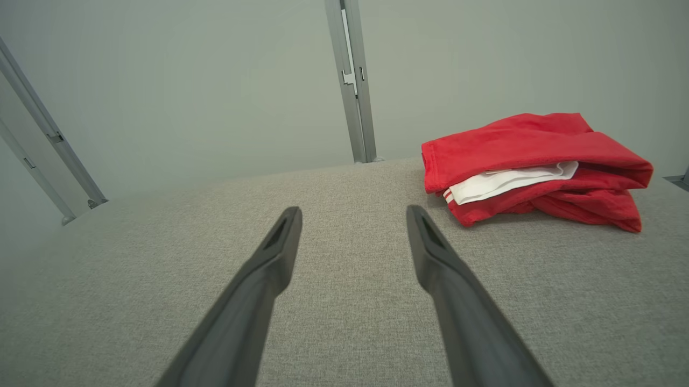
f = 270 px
(1) Depth-wise, the spot at (x=557, y=332) or the spot at (x=94, y=358): which comes first?
Solution: The spot at (x=557, y=332).
(2) Depth-wise, the spot at (x=225, y=160) or the spot at (x=485, y=248): which comes first?
Solution: The spot at (x=485, y=248).
(3) Depth-wise, the spot at (x=174, y=103) or the spot at (x=427, y=342): which comes first?
Solution: The spot at (x=427, y=342).
(4) How distant is the spot at (x=94, y=358) from the spot at (x=427, y=342)?
Solution: 287 millimetres.
(5) The spot at (x=174, y=103) from the spot at (x=106, y=167), distance?
Solution: 368 millimetres.
(6) Depth to the spot at (x=106, y=167), please.
Solution: 797 millimetres.
